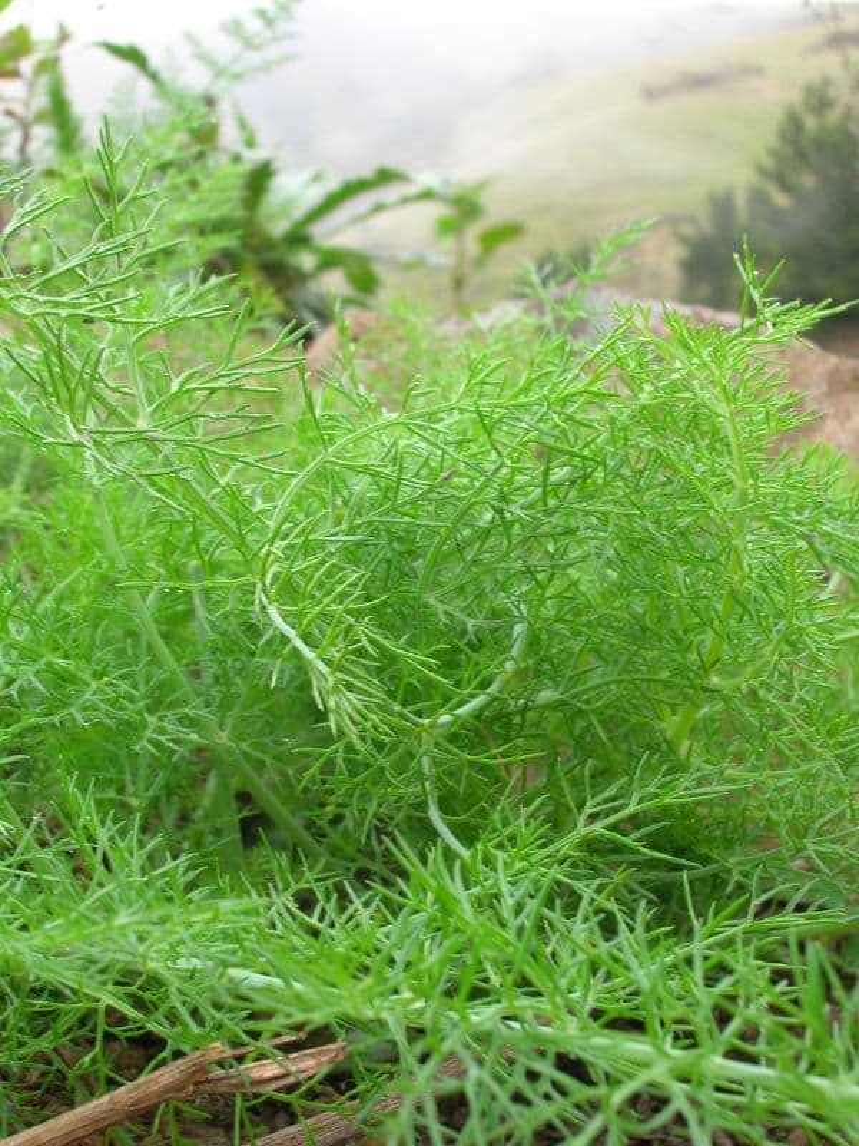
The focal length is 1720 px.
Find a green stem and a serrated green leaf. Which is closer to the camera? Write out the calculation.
Green stem: pixel (730, 588), depth: about 64.6 cm
Serrated green leaf: pixel (347, 195), depth: about 137.2 cm
Comparison: 64.6 < 137.2
Closer: green stem
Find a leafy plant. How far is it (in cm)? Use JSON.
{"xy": [467, 235], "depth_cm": 143.5}
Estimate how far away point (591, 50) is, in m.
1.35
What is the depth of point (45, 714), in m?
0.67
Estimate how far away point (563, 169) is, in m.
1.35
